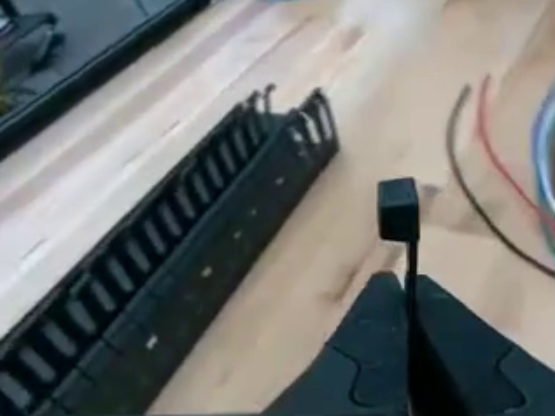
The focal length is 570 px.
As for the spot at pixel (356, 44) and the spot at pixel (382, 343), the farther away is the spot at pixel (356, 44).
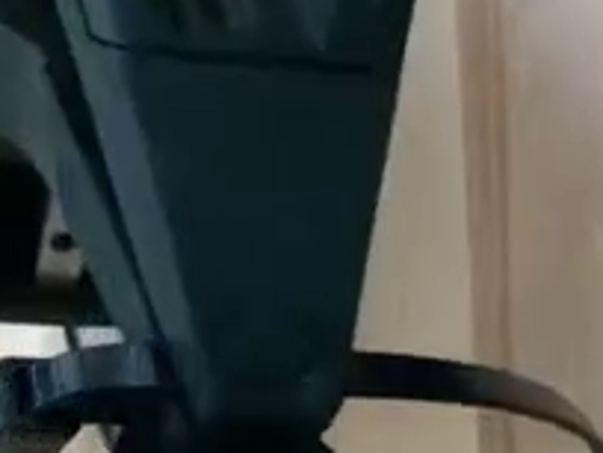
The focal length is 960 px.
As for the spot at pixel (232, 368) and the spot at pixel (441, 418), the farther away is the spot at pixel (441, 418).
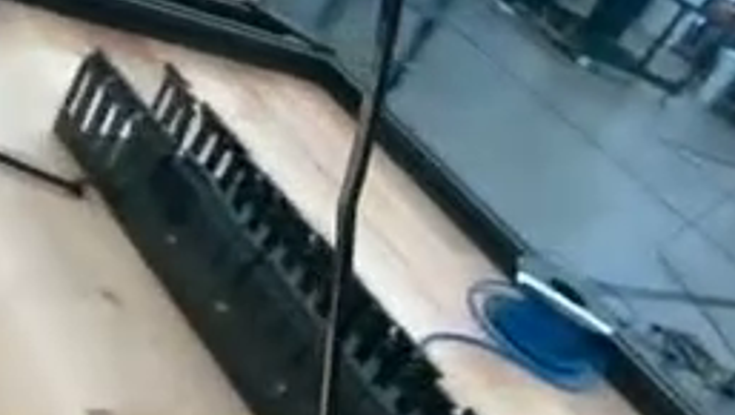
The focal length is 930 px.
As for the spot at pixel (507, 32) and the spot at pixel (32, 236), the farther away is the spot at pixel (507, 32).
